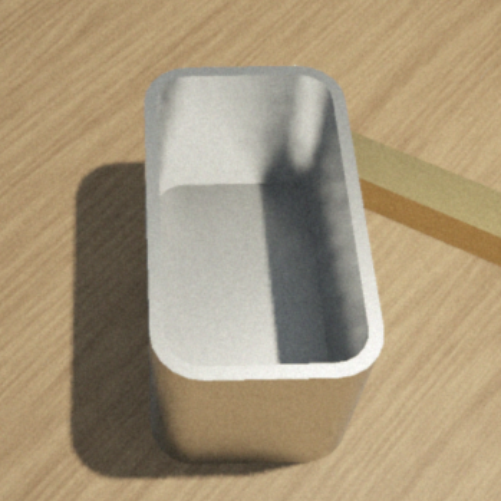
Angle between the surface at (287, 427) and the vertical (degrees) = 0
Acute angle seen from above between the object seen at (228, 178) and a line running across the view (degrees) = 86
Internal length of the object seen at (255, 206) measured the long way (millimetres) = 162
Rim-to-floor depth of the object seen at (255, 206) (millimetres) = 93
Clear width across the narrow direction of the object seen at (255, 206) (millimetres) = 88
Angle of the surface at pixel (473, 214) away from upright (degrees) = 90
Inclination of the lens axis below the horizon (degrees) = 57
